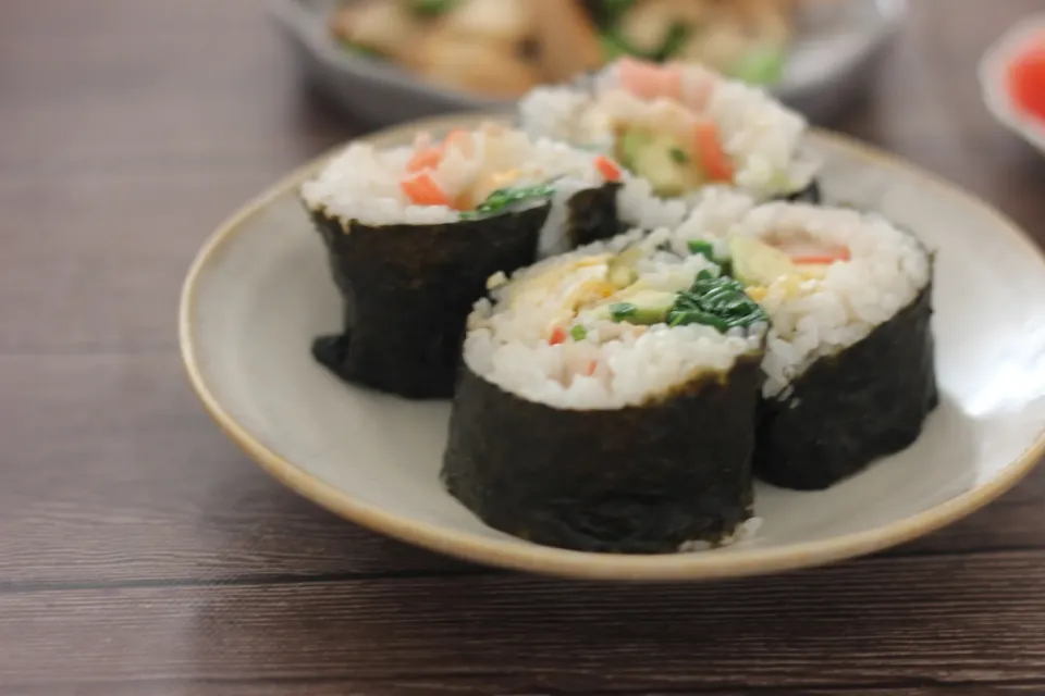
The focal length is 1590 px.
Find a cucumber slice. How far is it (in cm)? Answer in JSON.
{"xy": [759, 261], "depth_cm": 28.9}
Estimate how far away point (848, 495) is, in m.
0.281
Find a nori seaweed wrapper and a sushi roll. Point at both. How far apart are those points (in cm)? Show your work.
Nori seaweed wrapper: pixel (607, 463), depth: about 25.9 cm
Sushi roll: pixel (610, 401), depth: about 25.6 cm
Difference in the image plane: about 1.0 cm
Depth difference = 25.9 - 25.6 = 0.3 cm
Straight-line distance = sqrt(difference in the image plane^2 + depth difference^2) = sqrt(1.0^2 + 0.3^2) = 1.0 cm
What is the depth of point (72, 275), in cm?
34.7
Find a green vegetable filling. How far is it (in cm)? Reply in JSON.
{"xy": [509, 199], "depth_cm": 29.4}
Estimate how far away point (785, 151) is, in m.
0.321
